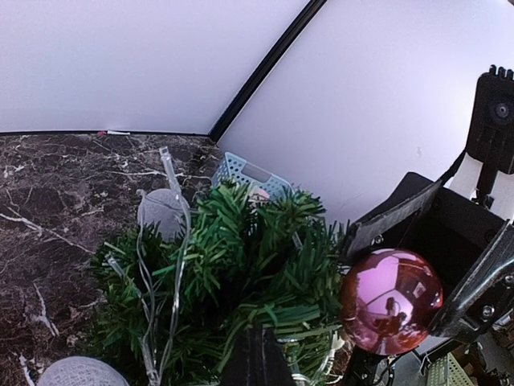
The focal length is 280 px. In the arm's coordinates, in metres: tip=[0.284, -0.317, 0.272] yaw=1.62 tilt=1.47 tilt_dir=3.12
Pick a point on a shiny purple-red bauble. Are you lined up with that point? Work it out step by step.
Shiny purple-red bauble: at (391, 293)
Spot straight below the gripper: (186, 381)
Gap right in the image: about 0.033 m
Gap up in the image: about 0.007 m
Image right, in the arm's axes = (cos(yaw), sin(yaw)) = (cos(1.62), sin(1.62)) = (-0.049, 0.999)
Image up, in the arm's axes = (-sin(yaw), cos(yaw)) = (-0.999, -0.049)
Move = gap right * image right + gap up * image up = 0.033 * (-0.049, 0.999) + 0.007 * (-0.999, -0.049) = (-0.009, 0.033) m
Goal = tip + move = (0.284, -0.317) + (-0.009, 0.033) = (0.275, -0.284) m
Length of the move = sqrt((-0.009)^2 + 0.033^2) = 0.034 m
Lined up (within 0.02 m)? 0.034 >= 0.02, so no
